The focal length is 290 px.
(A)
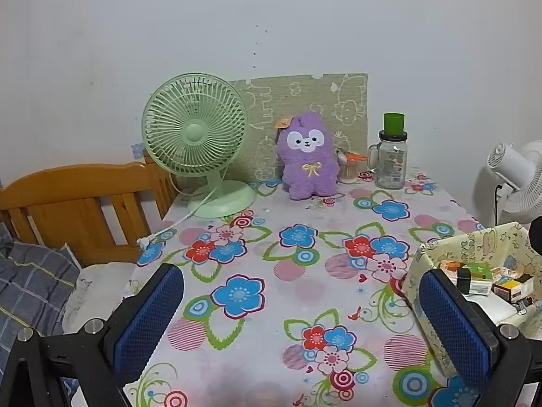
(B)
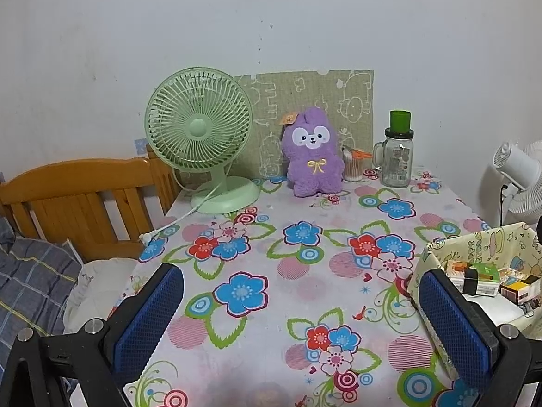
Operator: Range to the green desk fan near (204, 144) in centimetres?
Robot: 52.4 cm.
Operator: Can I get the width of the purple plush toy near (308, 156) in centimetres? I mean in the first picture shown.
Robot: 13.9 cm.
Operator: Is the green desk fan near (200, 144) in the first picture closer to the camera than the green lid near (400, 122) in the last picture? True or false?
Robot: True.
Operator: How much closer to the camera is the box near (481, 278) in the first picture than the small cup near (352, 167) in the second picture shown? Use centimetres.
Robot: 45.3 cm.
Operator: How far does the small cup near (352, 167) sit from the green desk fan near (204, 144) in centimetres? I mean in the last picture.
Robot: 38.1 cm.
